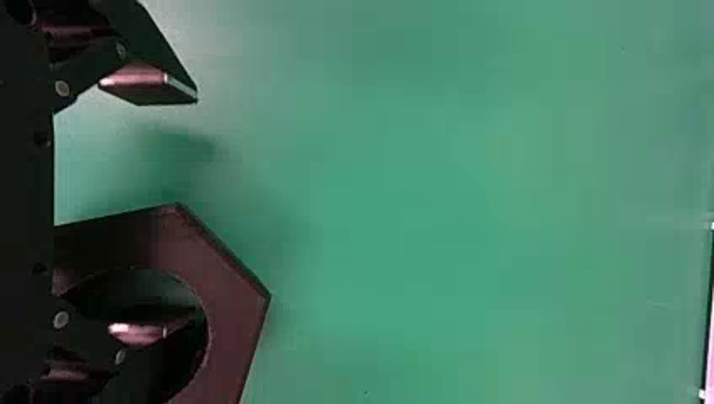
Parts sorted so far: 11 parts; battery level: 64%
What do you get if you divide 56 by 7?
Dividing 56 by 7 gives 8.
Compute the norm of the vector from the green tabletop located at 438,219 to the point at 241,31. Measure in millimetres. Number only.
155
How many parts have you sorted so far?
11 parts
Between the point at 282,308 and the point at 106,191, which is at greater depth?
point at 282,308
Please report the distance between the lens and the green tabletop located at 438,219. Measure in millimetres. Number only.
231
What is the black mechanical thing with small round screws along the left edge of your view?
It looks like part of your own gripper.
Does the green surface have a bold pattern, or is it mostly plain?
Mostly plain
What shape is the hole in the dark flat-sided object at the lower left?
Round
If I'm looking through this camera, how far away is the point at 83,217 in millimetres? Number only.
161
